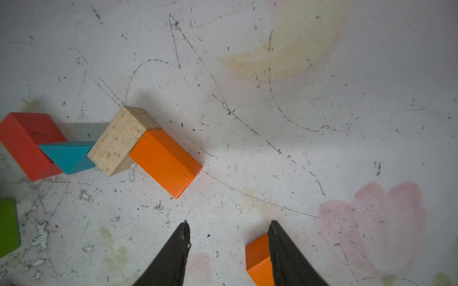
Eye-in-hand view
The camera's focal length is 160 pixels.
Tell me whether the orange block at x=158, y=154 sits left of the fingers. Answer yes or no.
yes
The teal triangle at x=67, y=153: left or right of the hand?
left
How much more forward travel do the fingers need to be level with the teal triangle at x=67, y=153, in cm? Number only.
6.8
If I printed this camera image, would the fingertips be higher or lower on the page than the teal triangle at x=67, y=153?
lower
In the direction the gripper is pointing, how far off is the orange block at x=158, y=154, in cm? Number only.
6.3
